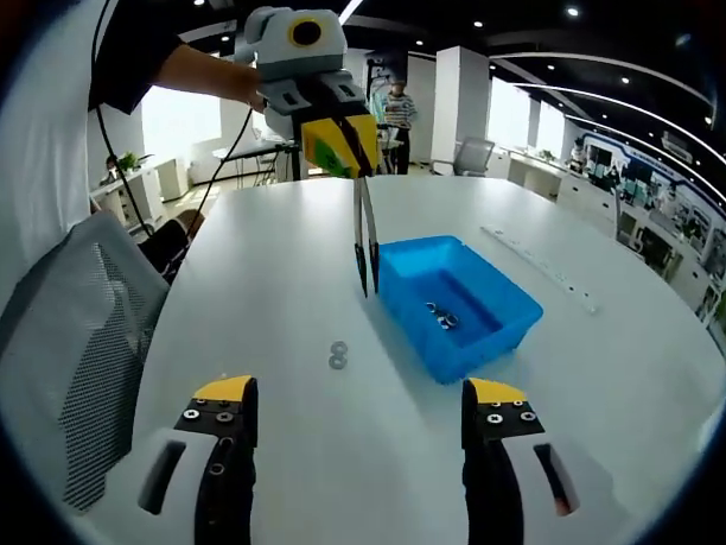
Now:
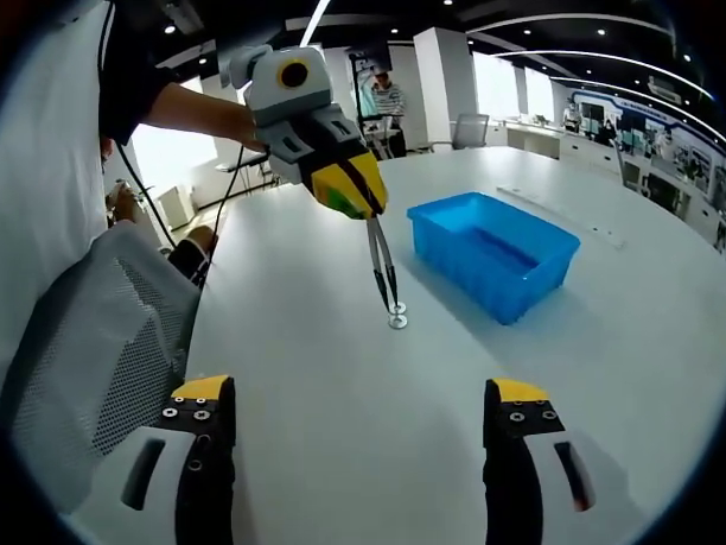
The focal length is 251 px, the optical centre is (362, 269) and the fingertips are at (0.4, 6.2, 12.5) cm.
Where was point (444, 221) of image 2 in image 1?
[407, 264]
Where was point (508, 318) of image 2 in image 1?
[446, 379]
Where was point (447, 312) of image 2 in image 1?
[388, 359]
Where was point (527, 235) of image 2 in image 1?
[492, 292]
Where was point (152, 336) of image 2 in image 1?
[120, 323]
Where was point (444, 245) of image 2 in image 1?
[400, 292]
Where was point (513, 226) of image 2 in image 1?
[480, 278]
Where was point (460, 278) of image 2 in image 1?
[409, 329]
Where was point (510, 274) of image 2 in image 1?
[451, 343]
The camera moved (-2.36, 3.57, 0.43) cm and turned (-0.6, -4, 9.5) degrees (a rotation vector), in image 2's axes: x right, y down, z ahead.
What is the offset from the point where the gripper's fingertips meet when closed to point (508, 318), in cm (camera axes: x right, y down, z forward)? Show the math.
Match in image 1: (446, 379)
Lens distortion: too large to triangulate
Depth by eye ≈ 18.0 cm
Right of the camera ≈ 12.1 cm
Down from the camera ≈ 4.1 cm
From the fingertips = (right, down, depth) - fingertips = (12.1, 4.1, 18.0) - (0.4, 6.2, 12.5) = (11.7, -2.1, 5.5) cm
Between the fingers? no
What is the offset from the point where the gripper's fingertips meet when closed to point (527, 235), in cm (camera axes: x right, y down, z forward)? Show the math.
Match in image 1: (492, 292)
Lens distortion: too large to triangulate
Depth by eye ≈ 24.6 cm
Right of the camera ≈ 19.3 cm
Down from the camera ≈ -3.9 cm
From the fingertips = (right, down, depth) - fingertips = (19.3, -3.9, 24.6) - (0.4, 6.2, 12.5) = (18.9, -10.1, 12.1) cm
Between the fingers? no
